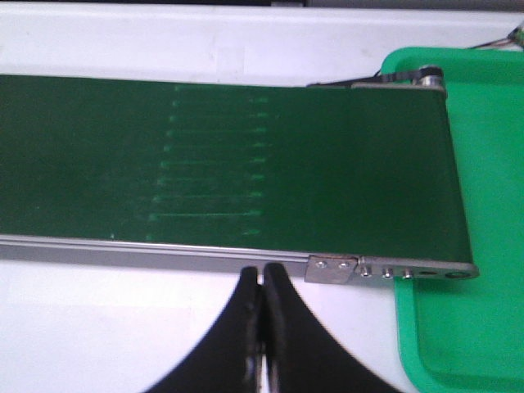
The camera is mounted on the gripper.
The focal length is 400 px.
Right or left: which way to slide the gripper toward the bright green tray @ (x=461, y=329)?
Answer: right
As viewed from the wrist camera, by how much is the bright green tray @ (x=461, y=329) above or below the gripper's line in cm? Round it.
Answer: down: 15
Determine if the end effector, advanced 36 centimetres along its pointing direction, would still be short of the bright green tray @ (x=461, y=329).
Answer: No
